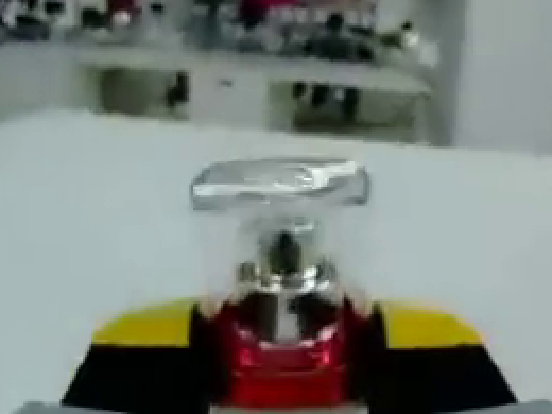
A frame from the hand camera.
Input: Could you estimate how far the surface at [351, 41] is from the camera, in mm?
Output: 3942 mm.
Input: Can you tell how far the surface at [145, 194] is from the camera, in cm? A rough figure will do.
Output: 55 cm.
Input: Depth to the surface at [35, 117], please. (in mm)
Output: 878 mm.
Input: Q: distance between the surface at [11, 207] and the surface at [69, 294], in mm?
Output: 202 mm.
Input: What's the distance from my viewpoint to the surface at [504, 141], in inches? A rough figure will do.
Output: 90 in.
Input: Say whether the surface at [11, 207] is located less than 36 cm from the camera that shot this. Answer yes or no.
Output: No.
